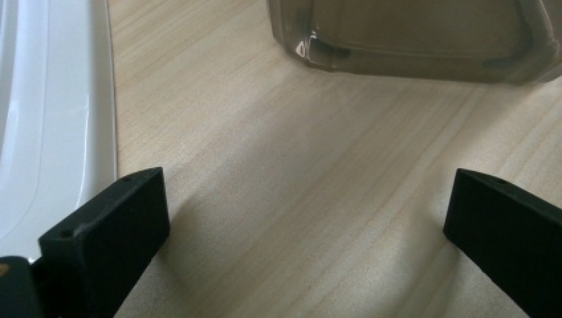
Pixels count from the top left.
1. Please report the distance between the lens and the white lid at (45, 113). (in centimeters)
11.4 cm
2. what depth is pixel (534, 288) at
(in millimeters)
61 mm
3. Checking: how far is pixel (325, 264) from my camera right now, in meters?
0.093 m
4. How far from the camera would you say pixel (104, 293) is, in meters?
0.061 m
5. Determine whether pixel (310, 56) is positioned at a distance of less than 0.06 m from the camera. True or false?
false
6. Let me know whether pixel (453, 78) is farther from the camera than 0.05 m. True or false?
true
